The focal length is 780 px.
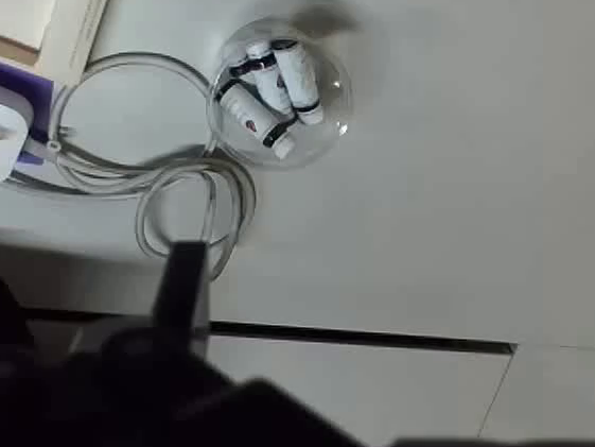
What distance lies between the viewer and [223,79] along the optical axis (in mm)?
654

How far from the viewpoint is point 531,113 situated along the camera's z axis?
0.74 meters

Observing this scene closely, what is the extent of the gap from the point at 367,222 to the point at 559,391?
36.6 cm

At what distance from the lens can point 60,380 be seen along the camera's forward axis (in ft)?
0.38

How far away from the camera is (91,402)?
112 mm

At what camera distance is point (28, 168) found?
68.7 cm

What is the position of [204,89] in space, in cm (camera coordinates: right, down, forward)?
(-8.1, -11.7, 67.0)

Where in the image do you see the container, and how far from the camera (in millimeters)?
(330, 142), 717 millimeters

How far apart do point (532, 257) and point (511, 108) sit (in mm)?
183

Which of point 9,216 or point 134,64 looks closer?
point 134,64

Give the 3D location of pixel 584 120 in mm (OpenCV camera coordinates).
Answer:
(277, -100, 756)

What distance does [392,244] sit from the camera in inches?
31.48

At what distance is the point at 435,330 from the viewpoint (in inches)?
34.44

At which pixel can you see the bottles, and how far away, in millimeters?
(298, 78), 633 millimeters

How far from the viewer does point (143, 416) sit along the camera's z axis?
10.4cm

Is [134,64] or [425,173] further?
[425,173]

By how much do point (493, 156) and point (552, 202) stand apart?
92mm

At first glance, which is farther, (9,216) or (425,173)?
(425,173)

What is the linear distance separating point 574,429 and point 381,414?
0.26m
